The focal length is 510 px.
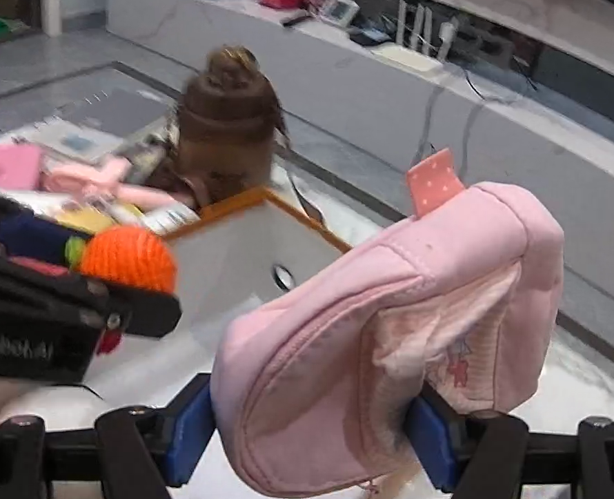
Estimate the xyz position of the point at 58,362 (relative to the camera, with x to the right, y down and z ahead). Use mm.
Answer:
(-62, 28, 116)

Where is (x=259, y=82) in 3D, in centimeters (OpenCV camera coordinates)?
(-4.8, -16.9, 50.5)

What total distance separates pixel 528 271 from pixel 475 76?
1488 mm

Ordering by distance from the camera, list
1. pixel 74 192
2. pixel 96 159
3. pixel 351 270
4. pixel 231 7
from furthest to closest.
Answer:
pixel 231 7 > pixel 96 159 > pixel 74 192 > pixel 351 270

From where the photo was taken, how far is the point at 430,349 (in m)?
0.112

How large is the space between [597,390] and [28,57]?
2.439 m

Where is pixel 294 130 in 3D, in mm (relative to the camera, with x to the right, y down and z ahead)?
(-42, -391, 1666)

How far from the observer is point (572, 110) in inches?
54.47

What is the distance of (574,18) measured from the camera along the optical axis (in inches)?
47.95

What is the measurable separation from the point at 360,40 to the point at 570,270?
93.4 centimetres

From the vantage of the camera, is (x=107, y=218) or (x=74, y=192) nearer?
(x=107, y=218)

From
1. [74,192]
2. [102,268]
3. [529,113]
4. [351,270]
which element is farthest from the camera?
[529,113]

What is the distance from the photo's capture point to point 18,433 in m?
0.077

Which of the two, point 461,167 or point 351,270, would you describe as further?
point 461,167

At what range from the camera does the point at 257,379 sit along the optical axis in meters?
0.107

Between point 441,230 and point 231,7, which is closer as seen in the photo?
point 441,230

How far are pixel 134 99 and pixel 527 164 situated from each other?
0.986 meters

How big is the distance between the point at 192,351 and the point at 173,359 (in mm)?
18

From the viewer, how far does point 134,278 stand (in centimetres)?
18.3

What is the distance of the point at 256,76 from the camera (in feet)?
1.666

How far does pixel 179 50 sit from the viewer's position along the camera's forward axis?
2.009m

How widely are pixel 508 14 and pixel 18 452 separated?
5.289 ft

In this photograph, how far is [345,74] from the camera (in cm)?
152.4
